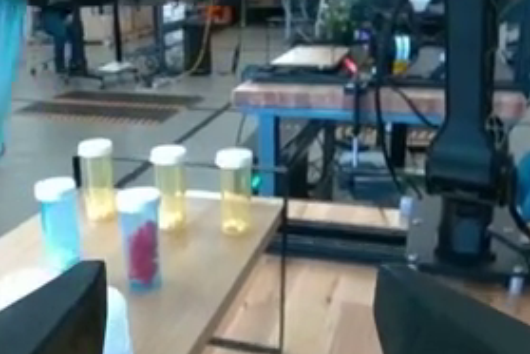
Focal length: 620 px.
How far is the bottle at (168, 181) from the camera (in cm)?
48.6
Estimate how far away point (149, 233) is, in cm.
39.3
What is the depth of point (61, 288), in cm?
9.1
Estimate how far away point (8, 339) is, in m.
0.074
